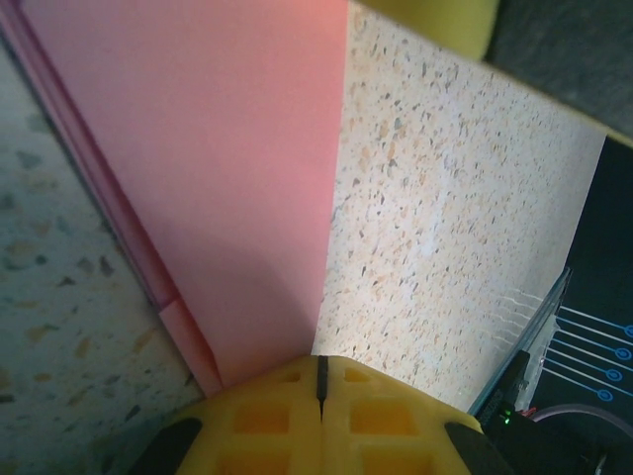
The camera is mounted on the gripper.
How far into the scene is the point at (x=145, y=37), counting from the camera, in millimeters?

approx. 45 mm

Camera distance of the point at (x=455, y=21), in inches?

approx. 1.1 in

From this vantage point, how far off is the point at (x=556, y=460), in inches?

approx. 11.0 in

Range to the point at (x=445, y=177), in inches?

approx. 4.9 in

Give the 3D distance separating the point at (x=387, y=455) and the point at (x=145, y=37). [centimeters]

approx. 6.4 cm

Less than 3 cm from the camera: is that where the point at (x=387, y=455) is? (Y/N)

N

